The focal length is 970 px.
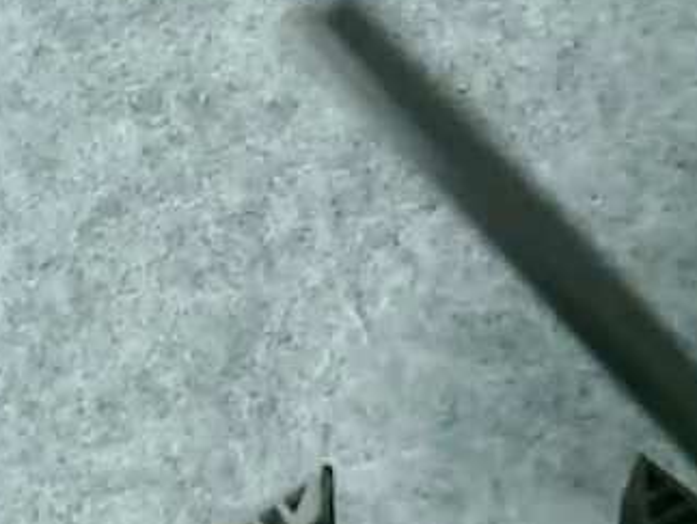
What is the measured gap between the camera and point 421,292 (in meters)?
0.155

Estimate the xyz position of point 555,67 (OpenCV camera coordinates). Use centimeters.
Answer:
(3.2, -3.0, 15.2)

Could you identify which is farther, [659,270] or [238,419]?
[238,419]

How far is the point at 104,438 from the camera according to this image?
172 millimetres

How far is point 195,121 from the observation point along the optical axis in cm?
17.5

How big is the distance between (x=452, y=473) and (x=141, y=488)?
0.180ft

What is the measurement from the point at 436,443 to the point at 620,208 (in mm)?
46

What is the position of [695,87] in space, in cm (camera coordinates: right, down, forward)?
(5.2, -2.6, 14.4)

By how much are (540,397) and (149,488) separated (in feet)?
0.226

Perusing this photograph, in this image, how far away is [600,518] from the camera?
140 mm

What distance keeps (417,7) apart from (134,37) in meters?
0.053

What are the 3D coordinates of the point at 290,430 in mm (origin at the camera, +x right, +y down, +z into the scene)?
(-10, 28, 160)

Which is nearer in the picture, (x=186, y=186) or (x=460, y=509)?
(x=460, y=509)

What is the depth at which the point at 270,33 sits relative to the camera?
6.78 inches

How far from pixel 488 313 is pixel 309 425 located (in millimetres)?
35

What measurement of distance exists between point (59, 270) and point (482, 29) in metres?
0.085

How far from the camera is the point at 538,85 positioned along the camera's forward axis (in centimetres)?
15.3

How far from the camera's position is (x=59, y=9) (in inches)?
7.43

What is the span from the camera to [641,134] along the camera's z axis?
0.146 metres

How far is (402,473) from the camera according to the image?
152 mm
